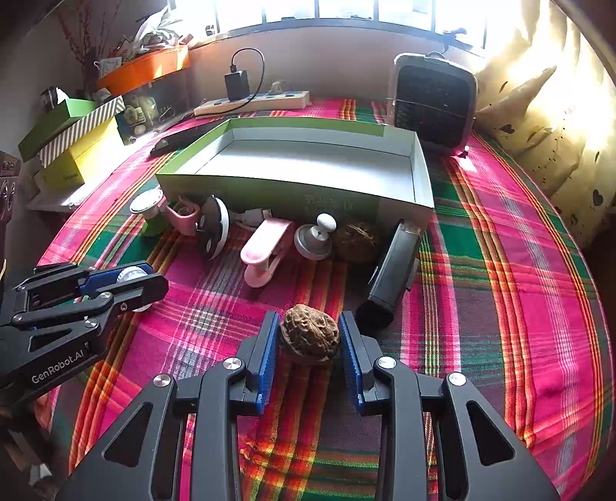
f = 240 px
> Estimate how far from the lens the walnut is. Tell me briefly.
The walnut is at a depth of 3.9 inches.
> How about the walnut, does it exceed 2 inches across? Return a boolean.
False
